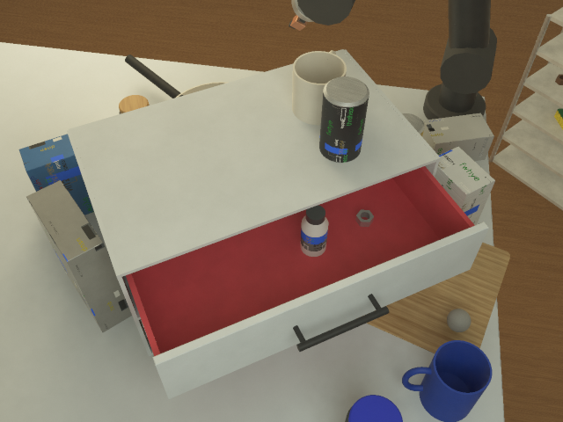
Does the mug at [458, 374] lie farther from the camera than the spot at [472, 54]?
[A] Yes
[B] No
[B]
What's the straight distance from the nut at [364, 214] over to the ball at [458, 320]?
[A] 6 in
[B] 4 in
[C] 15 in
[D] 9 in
[D]
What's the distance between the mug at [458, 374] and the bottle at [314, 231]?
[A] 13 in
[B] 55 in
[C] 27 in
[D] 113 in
[A]
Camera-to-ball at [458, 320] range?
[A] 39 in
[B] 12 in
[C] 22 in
[A]
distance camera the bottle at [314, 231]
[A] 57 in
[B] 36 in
[B]
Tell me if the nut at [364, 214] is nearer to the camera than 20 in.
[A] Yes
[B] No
[B]
